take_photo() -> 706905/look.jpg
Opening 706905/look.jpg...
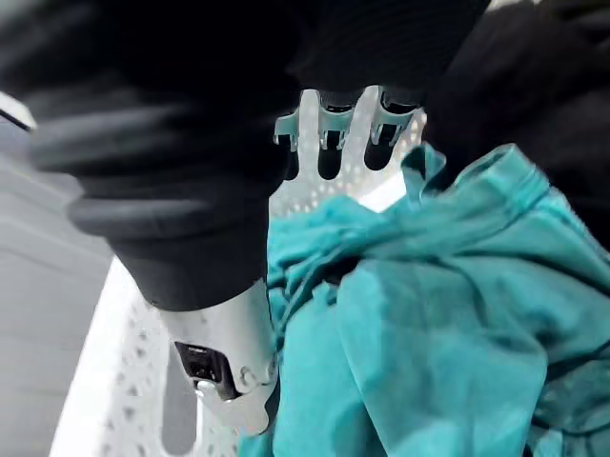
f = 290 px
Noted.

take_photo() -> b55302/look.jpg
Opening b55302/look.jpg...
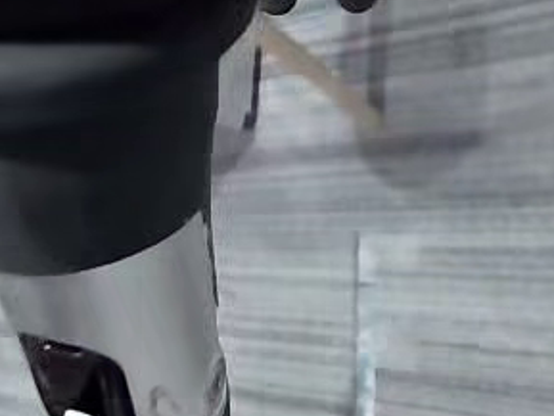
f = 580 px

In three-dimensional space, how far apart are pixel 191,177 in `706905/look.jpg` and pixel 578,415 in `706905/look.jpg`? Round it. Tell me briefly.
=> I get 14 centimeters.
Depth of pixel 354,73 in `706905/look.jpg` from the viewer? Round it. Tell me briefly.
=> Depth: 6 centimeters.
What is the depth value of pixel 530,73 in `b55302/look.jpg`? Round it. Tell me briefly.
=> 62 centimeters from the camera.
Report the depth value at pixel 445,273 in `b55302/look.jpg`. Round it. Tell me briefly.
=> It's 64 centimeters away.
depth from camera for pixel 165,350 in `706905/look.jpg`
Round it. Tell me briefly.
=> About 24 centimeters from the camera.
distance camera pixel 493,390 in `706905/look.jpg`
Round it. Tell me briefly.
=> Its depth is about 10 centimeters.
